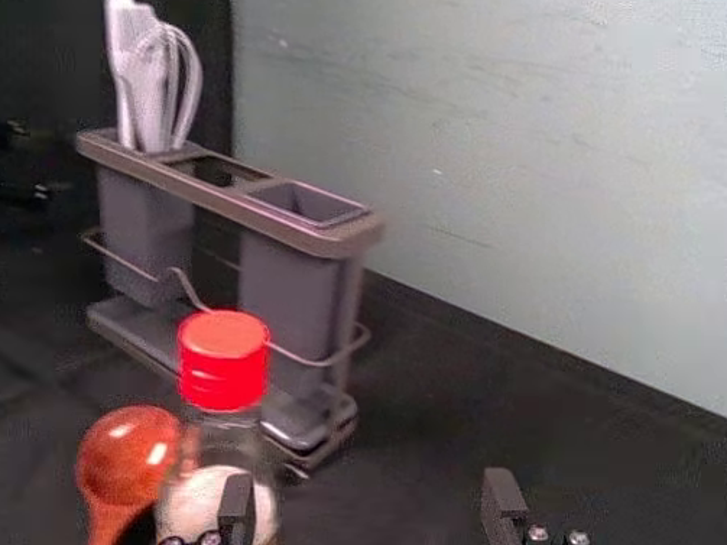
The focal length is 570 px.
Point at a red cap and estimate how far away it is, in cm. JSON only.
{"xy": [220, 343], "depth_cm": 18.0}
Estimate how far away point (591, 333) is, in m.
0.82
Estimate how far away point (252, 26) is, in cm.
98.3
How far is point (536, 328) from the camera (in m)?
0.86
